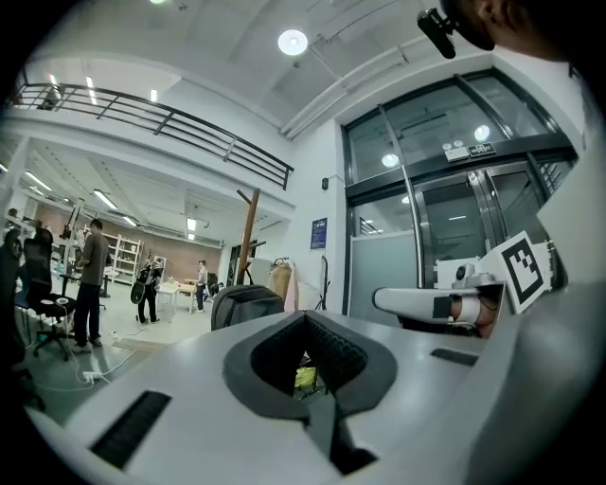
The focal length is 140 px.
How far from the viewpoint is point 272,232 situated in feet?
10.547

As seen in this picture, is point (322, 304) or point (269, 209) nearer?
point (322, 304)

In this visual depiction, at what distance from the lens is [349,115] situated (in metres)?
2.333

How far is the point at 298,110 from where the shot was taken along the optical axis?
2.723m

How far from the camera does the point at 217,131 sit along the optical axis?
2.012 meters

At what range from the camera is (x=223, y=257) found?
5915 mm

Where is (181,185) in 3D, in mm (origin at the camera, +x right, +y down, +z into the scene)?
(-1788, -833, 1636)

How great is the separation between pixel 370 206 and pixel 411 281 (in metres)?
1.174

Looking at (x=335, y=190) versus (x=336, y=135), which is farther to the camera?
(x=336, y=135)

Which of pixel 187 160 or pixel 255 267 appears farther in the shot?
pixel 255 267

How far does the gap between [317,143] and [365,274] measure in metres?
2.666

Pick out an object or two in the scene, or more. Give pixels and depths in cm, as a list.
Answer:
- backpack [245,306]: 47.5 cm

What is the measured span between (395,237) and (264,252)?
8.818ft

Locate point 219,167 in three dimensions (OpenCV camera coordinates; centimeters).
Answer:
(-124.8, -111.0, 179.8)

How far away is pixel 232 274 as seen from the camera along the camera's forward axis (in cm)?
555.3

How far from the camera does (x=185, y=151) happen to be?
4.774ft

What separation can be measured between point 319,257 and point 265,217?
2.347 metres

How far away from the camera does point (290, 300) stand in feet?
4.757
